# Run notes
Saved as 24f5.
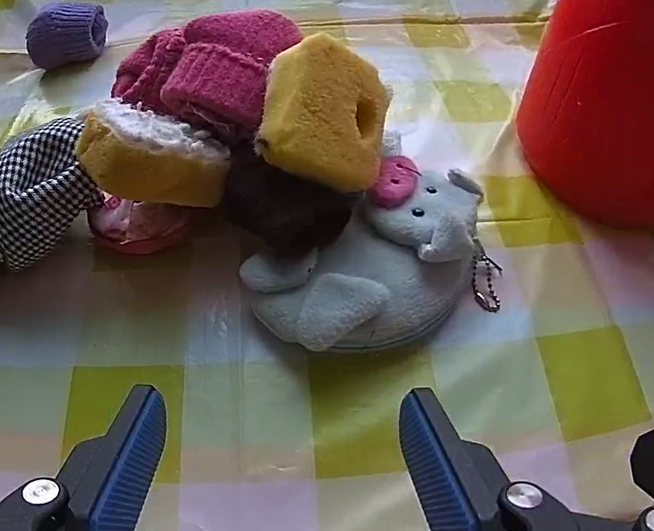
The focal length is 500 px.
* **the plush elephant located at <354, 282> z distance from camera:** 21cm
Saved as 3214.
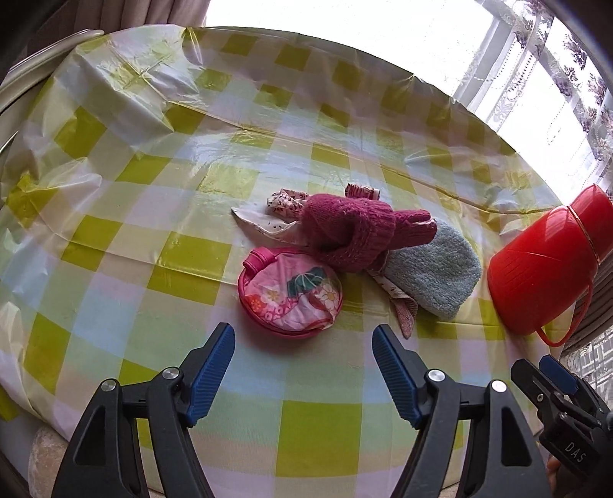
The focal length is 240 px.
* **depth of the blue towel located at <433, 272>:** 18cm
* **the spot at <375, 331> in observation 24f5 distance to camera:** 21cm
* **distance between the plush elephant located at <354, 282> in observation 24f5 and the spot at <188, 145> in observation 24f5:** 9cm
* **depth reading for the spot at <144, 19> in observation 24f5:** 42cm
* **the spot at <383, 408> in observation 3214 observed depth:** 14cm
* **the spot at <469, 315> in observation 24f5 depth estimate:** 24cm
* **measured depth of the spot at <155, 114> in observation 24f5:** 20cm
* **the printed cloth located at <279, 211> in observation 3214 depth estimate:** 21cm
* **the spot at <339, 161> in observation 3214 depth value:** 31cm
